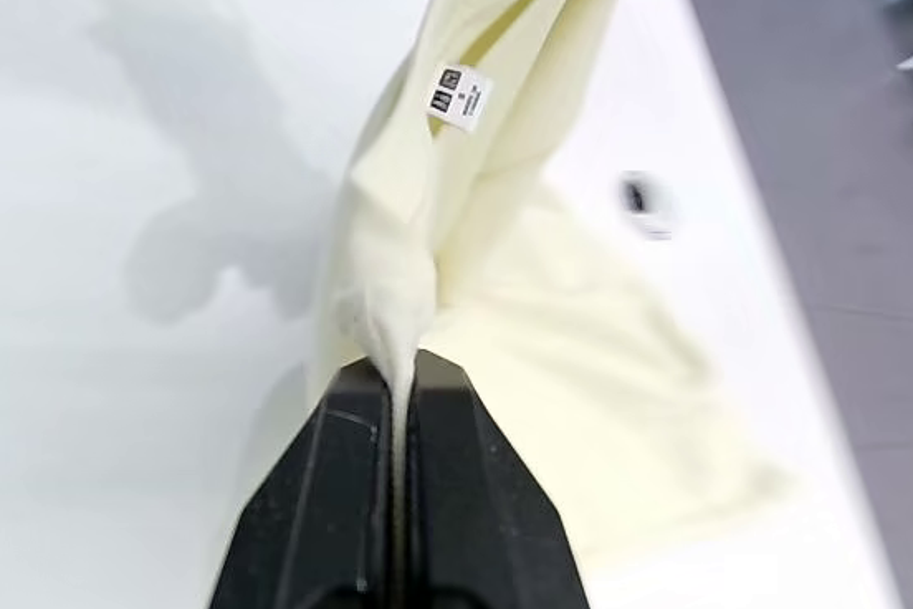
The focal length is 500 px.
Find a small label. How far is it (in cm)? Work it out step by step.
Pixel: (457, 95)
Edge pixels: (433, 86), (483, 105)
Span in pixels = √((483 − 433)² + (105 − 86)²) = 53 px
Real span ≈ 1.4 cm
Distance from the camera = focal length × real span ÷ span in pixels = 500 × 1.4 ÷ 53 = 13.2 cm
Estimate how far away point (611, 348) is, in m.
0.308
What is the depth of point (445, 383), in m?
0.076
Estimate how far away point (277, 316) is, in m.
0.246
